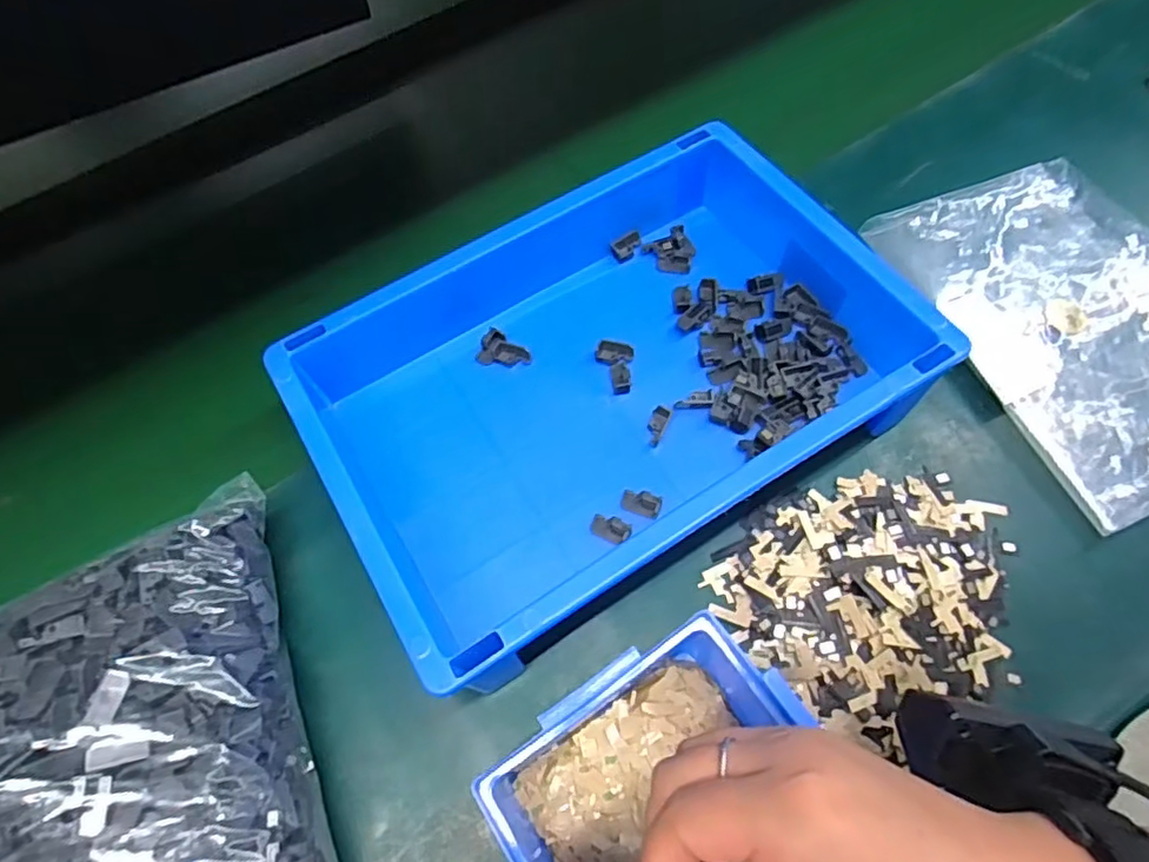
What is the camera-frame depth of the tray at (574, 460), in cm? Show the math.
Edge pixels: (369, 580), (920, 291)
True size across the line of sight: about 35.0 cm
Apparent size = sqrt((920 - 369)^2 + (580 - 291)^2) = 622 px
Focal length: about 670 px
Distance = focal length * true size / apparent size = 670 * 35.0 / 622 = 37.7 cm
